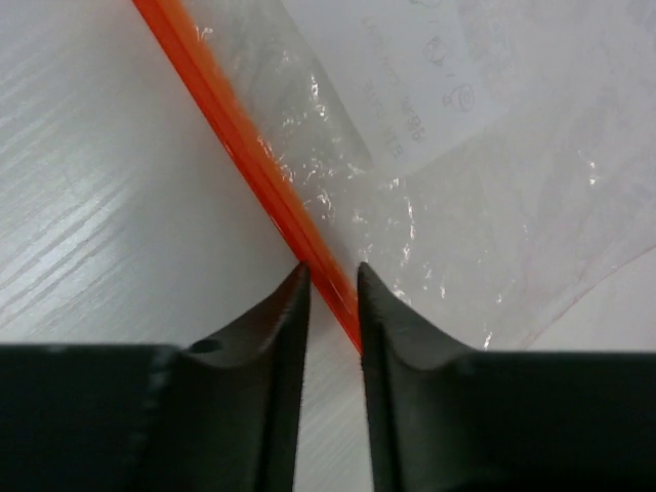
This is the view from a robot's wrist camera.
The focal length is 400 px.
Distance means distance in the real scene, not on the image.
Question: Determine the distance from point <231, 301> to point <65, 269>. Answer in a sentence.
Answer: The distance from point <231, 301> to point <65, 269> is 5.7 centimeters.

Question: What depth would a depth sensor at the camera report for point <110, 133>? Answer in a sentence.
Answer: The camera depth at point <110, 133> is 13.3 centimeters.

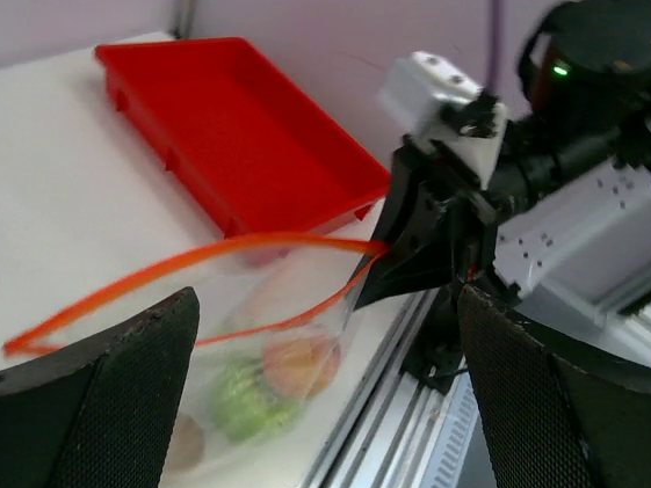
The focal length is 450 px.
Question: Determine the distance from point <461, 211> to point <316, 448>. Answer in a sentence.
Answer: The distance from point <461, 211> to point <316, 448> is 34.6 centimeters.

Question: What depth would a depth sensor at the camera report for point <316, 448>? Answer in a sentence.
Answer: The camera depth at point <316, 448> is 49.0 centimeters.

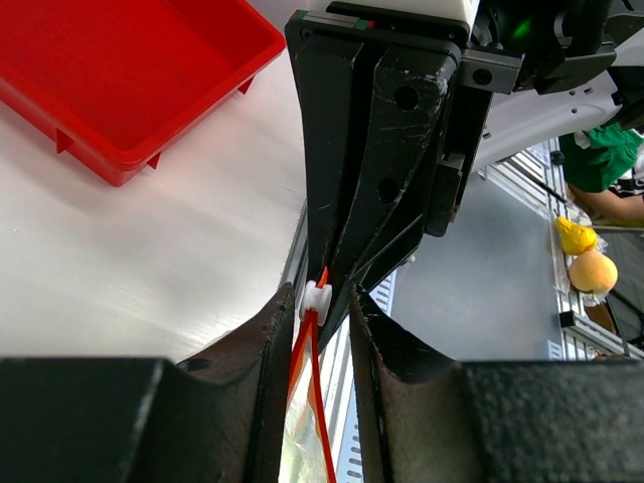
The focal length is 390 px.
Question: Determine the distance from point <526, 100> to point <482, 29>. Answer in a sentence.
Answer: The distance from point <526, 100> to point <482, 29> is 27.6 centimeters.

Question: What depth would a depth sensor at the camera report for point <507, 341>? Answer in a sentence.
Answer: The camera depth at point <507, 341> is 62.0 centimeters.

